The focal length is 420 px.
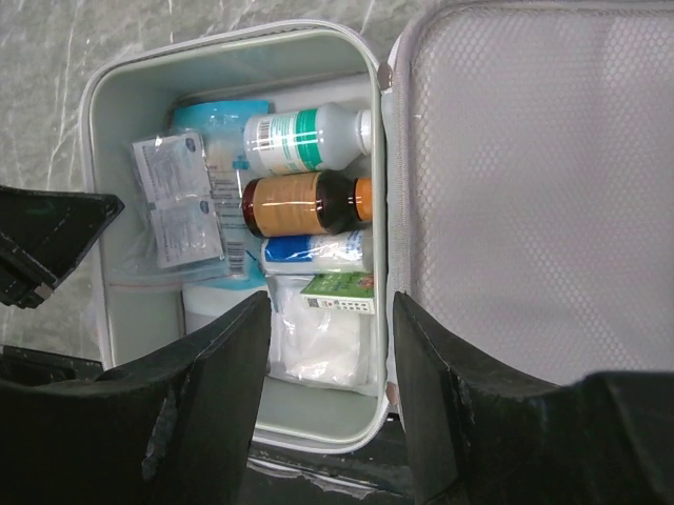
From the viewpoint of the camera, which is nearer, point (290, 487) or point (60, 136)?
point (290, 487)

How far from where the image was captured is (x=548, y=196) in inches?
8.45

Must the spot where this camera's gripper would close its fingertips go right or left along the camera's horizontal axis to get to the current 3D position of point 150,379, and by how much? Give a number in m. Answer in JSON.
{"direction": "left", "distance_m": 0.029}

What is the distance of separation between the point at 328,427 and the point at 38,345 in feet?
1.269

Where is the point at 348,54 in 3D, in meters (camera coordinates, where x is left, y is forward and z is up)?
(-0.002, 0.274, 0.131)

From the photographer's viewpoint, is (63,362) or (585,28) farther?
(63,362)

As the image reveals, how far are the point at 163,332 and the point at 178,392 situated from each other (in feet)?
1.064

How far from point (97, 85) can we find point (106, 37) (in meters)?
0.128

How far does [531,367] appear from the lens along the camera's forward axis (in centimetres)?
22.7

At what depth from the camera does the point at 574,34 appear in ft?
0.692

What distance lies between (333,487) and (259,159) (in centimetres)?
27.3

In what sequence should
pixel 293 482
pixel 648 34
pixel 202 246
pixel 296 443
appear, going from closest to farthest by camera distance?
1. pixel 648 34
2. pixel 296 443
3. pixel 202 246
4. pixel 293 482

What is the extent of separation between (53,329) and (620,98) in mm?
554

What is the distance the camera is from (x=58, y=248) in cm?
26.3

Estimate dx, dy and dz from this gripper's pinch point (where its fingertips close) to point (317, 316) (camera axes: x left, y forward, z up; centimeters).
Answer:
(1.5, 15.9, -3.0)

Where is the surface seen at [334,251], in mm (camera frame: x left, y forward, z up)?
(8, 288, -1)

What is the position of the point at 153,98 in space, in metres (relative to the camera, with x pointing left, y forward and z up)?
(0.154, 0.329, 0.122)

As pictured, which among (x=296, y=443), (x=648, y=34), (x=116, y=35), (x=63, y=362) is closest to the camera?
(x=648, y=34)

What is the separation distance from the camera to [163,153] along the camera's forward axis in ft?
1.083

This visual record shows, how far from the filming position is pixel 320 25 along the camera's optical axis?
256 millimetres

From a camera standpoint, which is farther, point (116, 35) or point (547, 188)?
point (116, 35)

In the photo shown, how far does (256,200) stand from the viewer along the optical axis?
292mm

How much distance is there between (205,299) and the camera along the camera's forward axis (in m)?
0.367

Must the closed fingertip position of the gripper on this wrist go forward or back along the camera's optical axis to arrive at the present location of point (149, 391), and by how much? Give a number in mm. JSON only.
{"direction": "back", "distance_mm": 88}

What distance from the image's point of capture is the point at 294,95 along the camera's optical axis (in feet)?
1.032

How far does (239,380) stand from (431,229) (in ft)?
0.455

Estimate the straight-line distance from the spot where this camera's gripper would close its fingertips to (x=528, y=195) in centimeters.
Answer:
12.9
